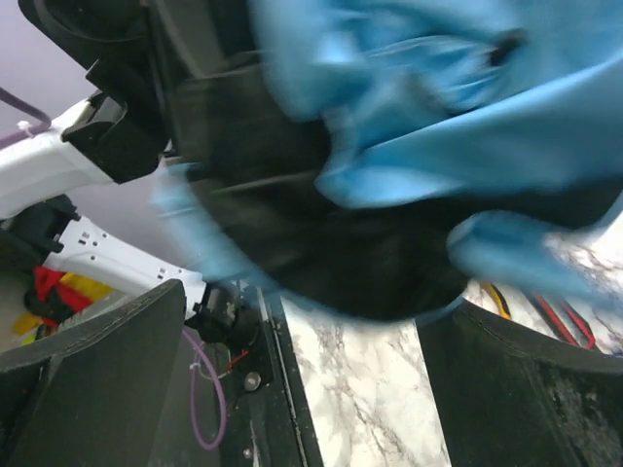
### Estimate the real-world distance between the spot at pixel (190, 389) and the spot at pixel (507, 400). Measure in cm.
The distance is about 67.5 cm.

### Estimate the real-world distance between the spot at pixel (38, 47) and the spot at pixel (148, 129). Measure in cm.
The distance is about 42.6 cm.

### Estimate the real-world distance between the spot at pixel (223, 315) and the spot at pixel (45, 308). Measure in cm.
The distance is about 180.6 cm.

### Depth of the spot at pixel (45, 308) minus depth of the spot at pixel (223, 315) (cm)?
Close to 132.0 cm.

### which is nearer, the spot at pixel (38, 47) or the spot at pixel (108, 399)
Looks like the spot at pixel (108, 399).

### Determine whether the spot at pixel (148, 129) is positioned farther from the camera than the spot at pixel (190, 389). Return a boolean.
false

